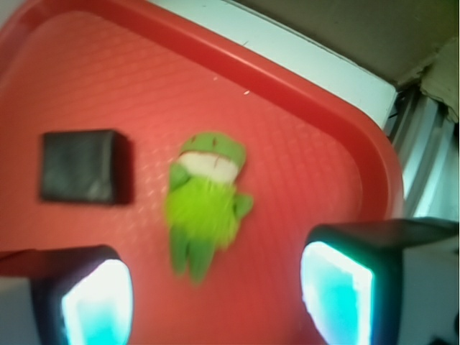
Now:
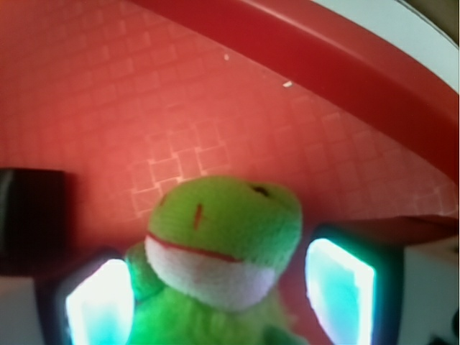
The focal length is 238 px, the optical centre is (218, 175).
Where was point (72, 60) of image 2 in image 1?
[128, 77]
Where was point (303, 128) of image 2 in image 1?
[255, 114]
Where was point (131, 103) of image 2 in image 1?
[164, 102]
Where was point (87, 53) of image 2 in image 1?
[137, 74]
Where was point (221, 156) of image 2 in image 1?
[213, 129]
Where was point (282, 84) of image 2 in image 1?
[243, 92]
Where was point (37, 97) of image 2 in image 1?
[106, 97]
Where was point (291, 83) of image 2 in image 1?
[248, 92]
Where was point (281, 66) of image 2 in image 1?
[243, 83]
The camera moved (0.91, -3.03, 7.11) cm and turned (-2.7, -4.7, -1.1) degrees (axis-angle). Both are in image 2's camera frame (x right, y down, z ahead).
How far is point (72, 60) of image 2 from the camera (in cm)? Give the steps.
In image 1: (128, 77)
Lens distortion: too large to triangulate
Depth by eye ~ 8.5 cm
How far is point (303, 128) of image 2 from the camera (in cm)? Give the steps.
In image 1: (255, 114)
Lens distortion: small
With the camera's turn undone = (255, 114) rotated by (2.7, 4.7, 1.1) degrees = (277, 102)
Disparity in x = 277 - 303 = -26 px
Pixels from centre = 277 - 218 = 59 px
Depth = (focal length * move right - pixels from centre * move ahead) / disparity = (238 * 0.91 - 59 * 7.11) / (-26) = (216.58 - 419.49) / (-26) = -202.91 / (-26) = 7.8 cm
